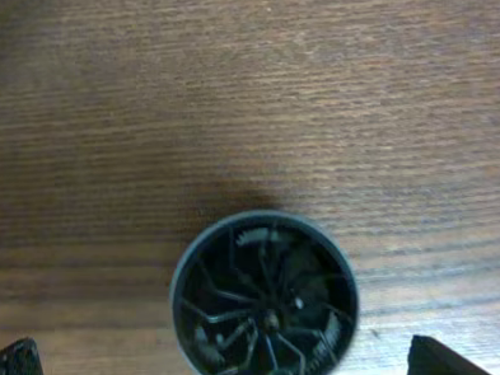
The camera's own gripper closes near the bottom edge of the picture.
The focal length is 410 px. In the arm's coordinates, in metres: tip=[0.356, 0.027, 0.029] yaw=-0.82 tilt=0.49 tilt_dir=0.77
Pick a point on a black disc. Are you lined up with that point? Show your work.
Black disc: at (263, 286)
Where the gripper would land: (214, 342)
Offset right in the picture ≈ 0.014 m
Offset up in the picture ≈ 0.015 m
Picture right, in the arm's axes = (cos(yaw), sin(yaw)) = (cos(-0.82), sin(-0.82)) = (0.682, -0.731)
Picture up, in the arm's axes = (-sin(yaw), cos(yaw)) = (0.731, 0.682)
Move = offset right · picture right + offset up · picture up = 0.014 · (0.682, -0.731) + 0.015 · (0.731, 0.682) = (0.021, 0.000) m
Target = tip + move = (0.356, 0.027) + (0.021, 0.000) = (0.377, 0.027) m
Length of the move = √(0.021² + 0.000²) = 0.021 m
Lined up (within 0.02 m)? 0.021 ≥ 0.02, so no
